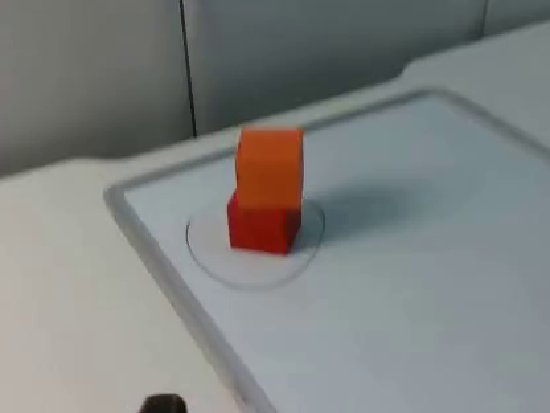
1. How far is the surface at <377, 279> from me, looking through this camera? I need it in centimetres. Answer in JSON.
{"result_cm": 64.9}
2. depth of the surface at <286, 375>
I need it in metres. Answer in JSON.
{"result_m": 0.571}
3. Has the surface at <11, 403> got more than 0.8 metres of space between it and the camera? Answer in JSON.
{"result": false}
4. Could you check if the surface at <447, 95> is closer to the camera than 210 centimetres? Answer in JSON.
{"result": true}
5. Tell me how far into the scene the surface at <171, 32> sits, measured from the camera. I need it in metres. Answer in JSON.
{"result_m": 0.851}
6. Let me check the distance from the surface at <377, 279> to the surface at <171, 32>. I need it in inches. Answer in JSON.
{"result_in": 14.5}
